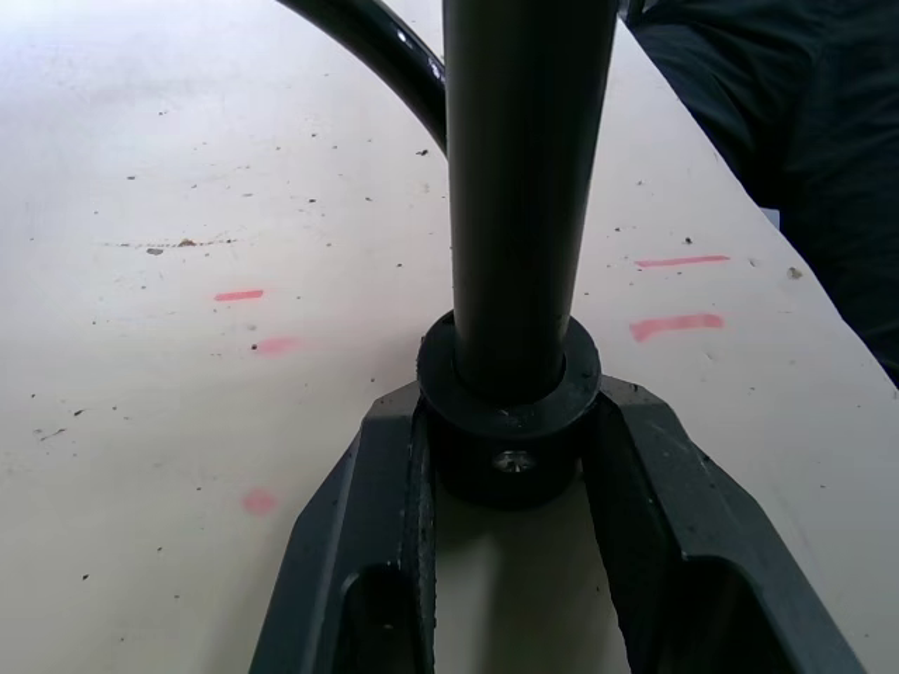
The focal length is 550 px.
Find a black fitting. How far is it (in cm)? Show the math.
Location: (507, 457)
Endpoints: (428, 409), (584, 416)
Span in pixels = √((584 - 428)² + (416 - 409)²) = 156 px
Real span ≈ 2.3 cm
Distance = focal length × real span / span in pixels = 550 × 2.3 / 156 = 8.1 cm
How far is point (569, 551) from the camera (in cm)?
9.1
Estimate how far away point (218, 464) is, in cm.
10.1
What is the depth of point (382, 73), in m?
0.08
